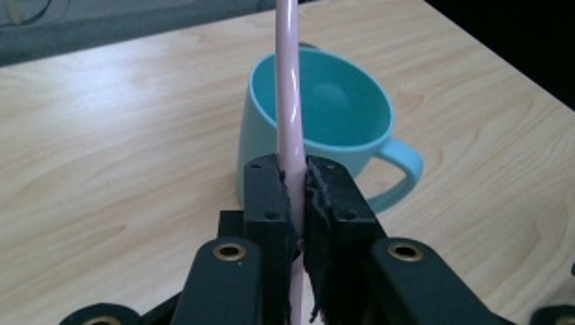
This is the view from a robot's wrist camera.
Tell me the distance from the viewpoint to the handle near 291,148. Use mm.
100
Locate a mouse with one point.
No mouse in view
